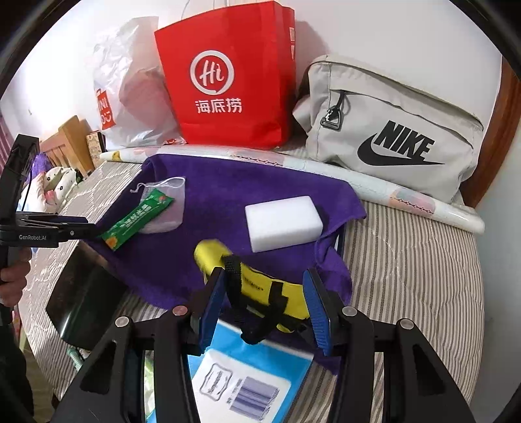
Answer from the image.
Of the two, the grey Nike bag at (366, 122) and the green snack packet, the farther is the green snack packet.
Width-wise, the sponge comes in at 0.055m.
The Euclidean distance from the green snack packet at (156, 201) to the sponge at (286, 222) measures 0.206m.
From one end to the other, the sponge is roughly 0.081m.
